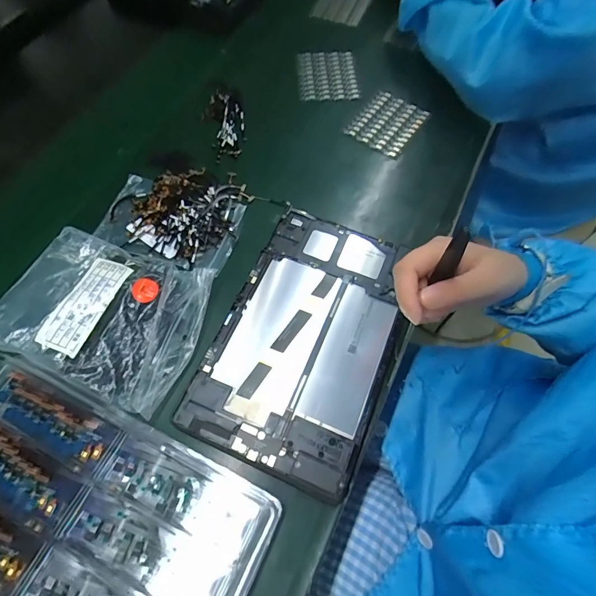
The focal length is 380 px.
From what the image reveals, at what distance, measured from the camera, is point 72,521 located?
27.8 cm

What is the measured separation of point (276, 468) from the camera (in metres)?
0.294

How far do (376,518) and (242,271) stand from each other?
1.115ft

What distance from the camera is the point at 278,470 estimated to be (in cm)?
29.3

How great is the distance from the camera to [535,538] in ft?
0.878

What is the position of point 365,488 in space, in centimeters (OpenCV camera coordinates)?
(8.8, 24.9, 49.7)

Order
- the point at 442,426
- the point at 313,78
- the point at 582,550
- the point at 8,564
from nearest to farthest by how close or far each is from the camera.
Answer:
the point at 582,550 < the point at 8,564 < the point at 442,426 < the point at 313,78

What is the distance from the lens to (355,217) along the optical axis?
43.3 centimetres

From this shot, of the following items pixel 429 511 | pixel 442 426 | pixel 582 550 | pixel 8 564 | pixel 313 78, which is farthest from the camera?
pixel 313 78

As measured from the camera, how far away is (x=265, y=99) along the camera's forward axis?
1.718 feet

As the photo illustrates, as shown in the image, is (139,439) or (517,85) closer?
(139,439)

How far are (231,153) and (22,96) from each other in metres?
0.925

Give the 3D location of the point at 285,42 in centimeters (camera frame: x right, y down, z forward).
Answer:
(-2.2, -44.5, 66.0)

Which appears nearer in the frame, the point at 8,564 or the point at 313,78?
the point at 8,564

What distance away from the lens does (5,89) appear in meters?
0.992

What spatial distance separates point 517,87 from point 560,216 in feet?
1.326

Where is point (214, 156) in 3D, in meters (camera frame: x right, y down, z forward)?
(-0.103, -0.175, 0.470)

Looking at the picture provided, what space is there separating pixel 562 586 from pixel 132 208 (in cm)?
49.5

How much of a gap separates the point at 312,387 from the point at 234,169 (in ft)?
0.924

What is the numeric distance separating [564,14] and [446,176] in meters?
0.179

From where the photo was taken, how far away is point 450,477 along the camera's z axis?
412mm

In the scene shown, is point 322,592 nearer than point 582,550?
No

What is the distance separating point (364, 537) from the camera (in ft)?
1.483
